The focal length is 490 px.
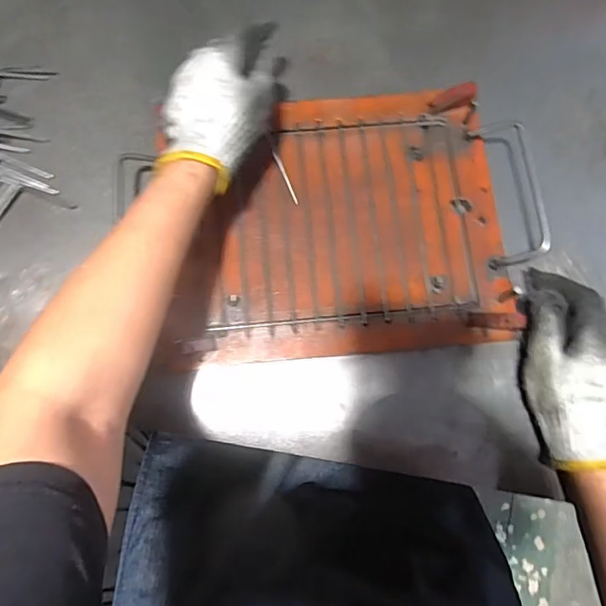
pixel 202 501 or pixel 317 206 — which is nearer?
pixel 317 206

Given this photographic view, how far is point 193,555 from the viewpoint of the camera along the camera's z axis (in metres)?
0.476

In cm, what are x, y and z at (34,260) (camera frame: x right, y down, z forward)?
(-24.6, -3.9, 44.5)

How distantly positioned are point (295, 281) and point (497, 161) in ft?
0.775

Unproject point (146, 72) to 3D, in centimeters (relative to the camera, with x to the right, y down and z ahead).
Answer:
(-15.6, -23.0, 48.1)

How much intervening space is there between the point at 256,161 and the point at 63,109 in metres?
0.202

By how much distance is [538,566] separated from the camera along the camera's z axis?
1.023 m

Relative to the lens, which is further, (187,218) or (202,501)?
(202,501)

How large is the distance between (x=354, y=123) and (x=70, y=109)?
0.277 metres

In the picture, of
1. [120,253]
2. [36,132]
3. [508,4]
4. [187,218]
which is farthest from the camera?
[508,4]

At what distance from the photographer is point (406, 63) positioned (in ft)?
1.636

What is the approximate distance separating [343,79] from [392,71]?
51 millimetres

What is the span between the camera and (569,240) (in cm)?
45.4

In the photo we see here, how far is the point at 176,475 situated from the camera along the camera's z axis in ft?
1.862

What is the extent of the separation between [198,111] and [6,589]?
306 mm

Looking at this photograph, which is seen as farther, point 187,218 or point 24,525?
point 187,218

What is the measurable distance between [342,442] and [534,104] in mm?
380

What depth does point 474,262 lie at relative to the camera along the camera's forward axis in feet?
1.443

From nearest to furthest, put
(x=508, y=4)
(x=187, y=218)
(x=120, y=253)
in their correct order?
1. (x=120, y=253)
2. (x=187, y=218)
3. (x=508, y=4)

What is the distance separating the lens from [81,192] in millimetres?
456

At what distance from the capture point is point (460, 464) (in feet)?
1.370

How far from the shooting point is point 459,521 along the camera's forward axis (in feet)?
1.641

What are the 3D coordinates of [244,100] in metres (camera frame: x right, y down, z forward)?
(-0.044, -0.152, 0.361)
